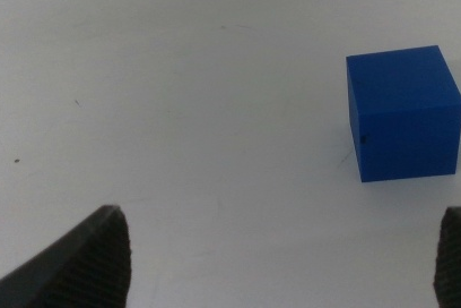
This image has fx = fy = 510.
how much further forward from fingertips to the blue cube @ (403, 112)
About 130 millimetres.
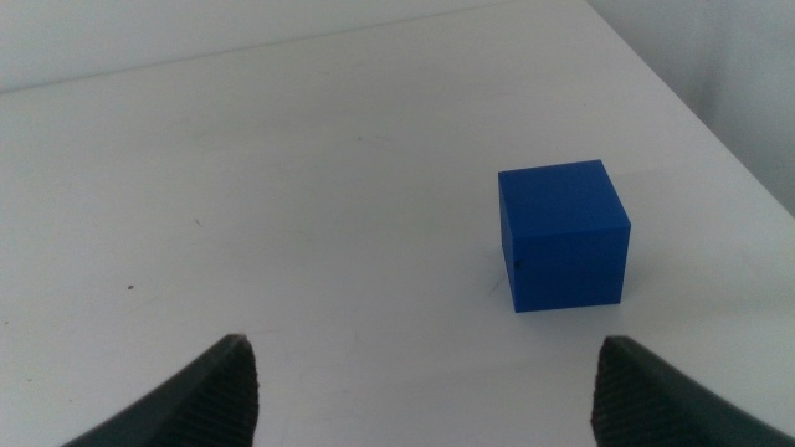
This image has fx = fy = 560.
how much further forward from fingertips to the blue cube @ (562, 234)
About 127 millimetres.
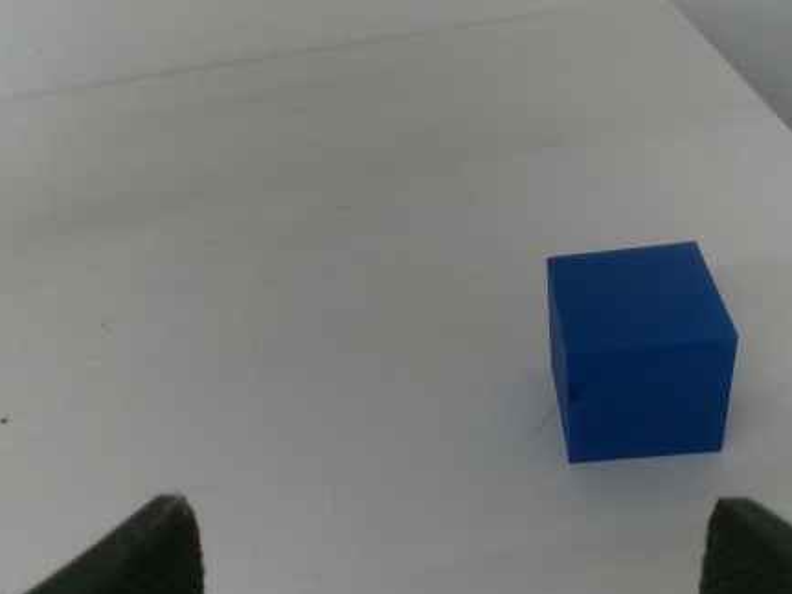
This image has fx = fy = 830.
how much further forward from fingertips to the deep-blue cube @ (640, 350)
About 130 millimetres.
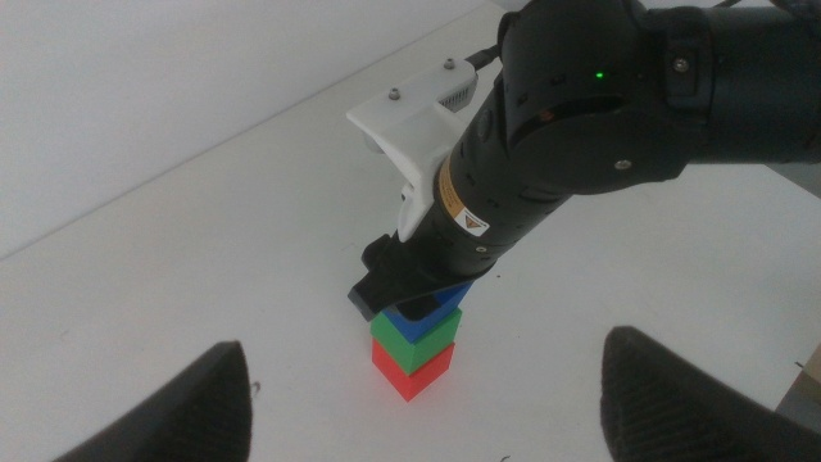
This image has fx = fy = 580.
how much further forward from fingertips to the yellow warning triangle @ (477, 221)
About 149 millimetres.
